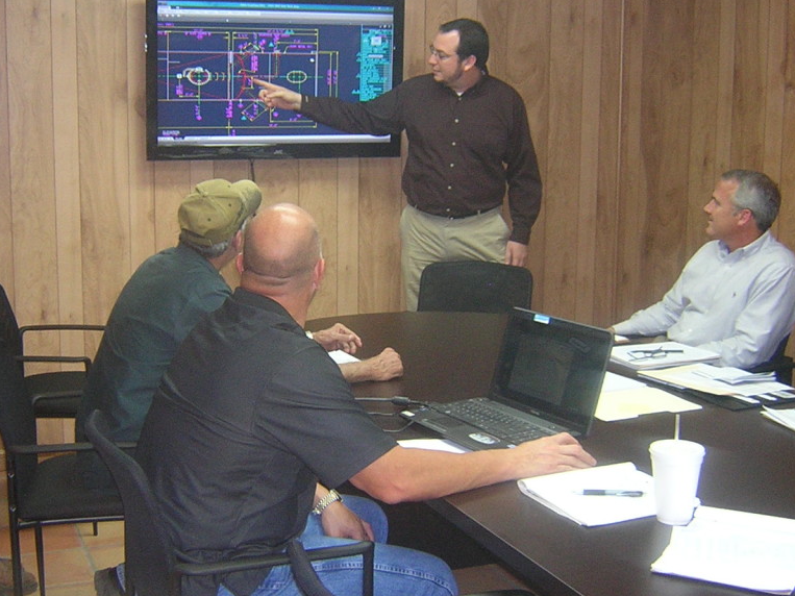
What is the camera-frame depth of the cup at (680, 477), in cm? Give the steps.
Edges: (675, 439), (675, 526)
True size across the line of sight ≈ 16.2 cm
Size in pixels = 526 - 439 = 87 px
Focal length ≈ 1110 px
Distance from the camera = focal length × true size / size in pixels = 1110 × 16.2 / 87 = 206.7 cm
